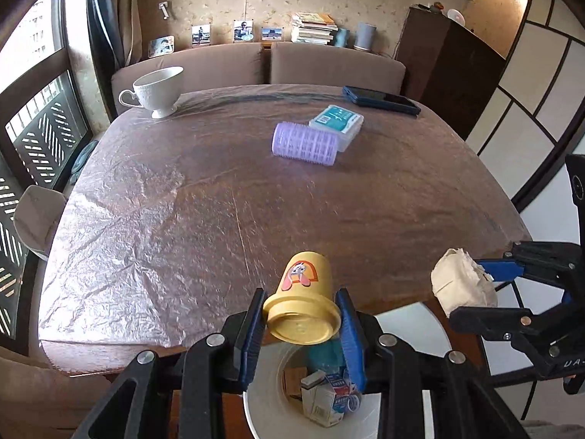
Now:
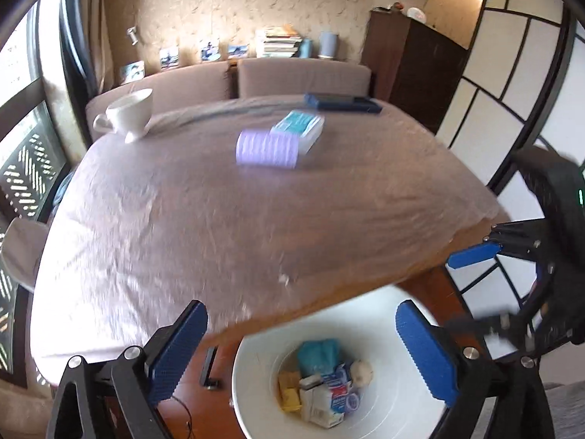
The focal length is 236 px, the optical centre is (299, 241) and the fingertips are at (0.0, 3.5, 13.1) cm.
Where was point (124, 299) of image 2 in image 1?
[142, 292]
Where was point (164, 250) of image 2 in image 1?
[189, 243]
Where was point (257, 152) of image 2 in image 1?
[294, 146]
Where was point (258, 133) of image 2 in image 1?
[297, 126]
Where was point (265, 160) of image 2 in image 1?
[302, 156]
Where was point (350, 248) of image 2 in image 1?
[382, 264]
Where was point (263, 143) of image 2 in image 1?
[301, 137]
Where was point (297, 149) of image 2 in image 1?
[336, 146]
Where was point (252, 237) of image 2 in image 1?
[284, 240]
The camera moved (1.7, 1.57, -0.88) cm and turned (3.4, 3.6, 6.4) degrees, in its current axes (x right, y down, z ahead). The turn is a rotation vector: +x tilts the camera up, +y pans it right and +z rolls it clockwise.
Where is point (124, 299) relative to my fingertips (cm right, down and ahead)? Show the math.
In image 1: (142, 292)
Lens distortion: large, but it has little effect on this depth
With the camera's turn undone = (142, 292) rotated by (-3.4, -3.6, -6.4) degrees = (125, 329)
Shift in y = 329 − 299 = 30 px
Pixels from centre = 329 − 241 = 88 px
Depth = (focal length × move down − pixels from centre × move ahead) ÷ shift = (236 × 1.57 − 88 × (-0.88)) ÷ 30 = (370.52 − (-77.44)) ÷ 30 = 447.96 ÷ 30 = 14.9 cm
Right of the camera ≈ -14.3 cm
Down from the camera ≈ 4.8 cm
From the fingertips = (right, down, depth) − fingertips = (-14.3, 4.8, 14.9) − (0.0, 3.5, 13.1) = (-14.3, 1.3, 1.8) cm
Between the fingers? no
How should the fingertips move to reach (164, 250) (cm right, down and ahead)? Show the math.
In image 1: (189, 243)
Lens distortion: large, but it has little effect on this depth
With the camera's turn undone = (189, 243) rotated by (-3.4, -3.6, -6.4) degrees = (172, 271)
Shift in y = 271 − 250 = 21 px
Pixels from centre = 271 − 241 = 30 px
Depth = (focal length × move down − pixels from centre × move ahead) ÷ shift = (236 × 1.57 − 30 × (-0.88)) ÷ 21 = (370.52 − (-26.4)) ÷ 21 = 396.92 ÷ 21 = 18.9 cm
Right of the camera ≈ -12.2 cm
Down from the camera ≈ 0.8 cm
From the fingertips = (right, down, depth) − fingertips = (-12.2, 0.8, 18.9) − (0.0, 3.5, 13.1) = (-12.2, -2.7, 5.8) cm
Between the fingers? no
